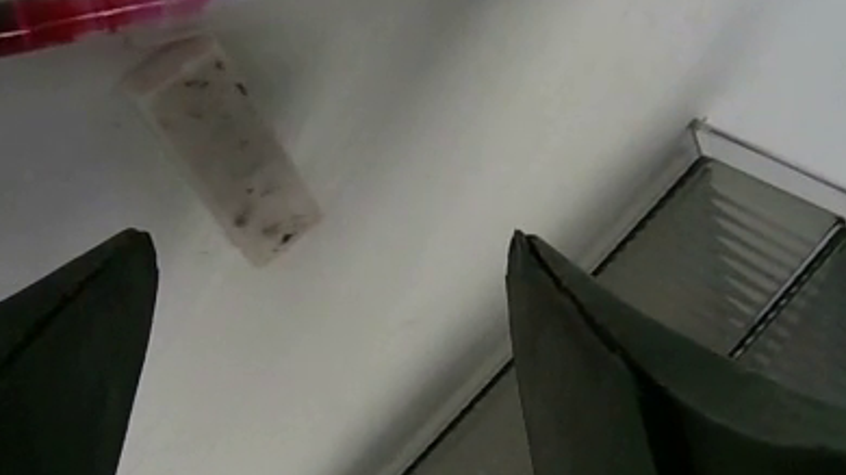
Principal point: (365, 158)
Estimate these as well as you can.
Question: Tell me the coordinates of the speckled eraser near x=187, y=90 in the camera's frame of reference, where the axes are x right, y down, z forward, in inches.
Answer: (-1.4, -0.5, 6.6)

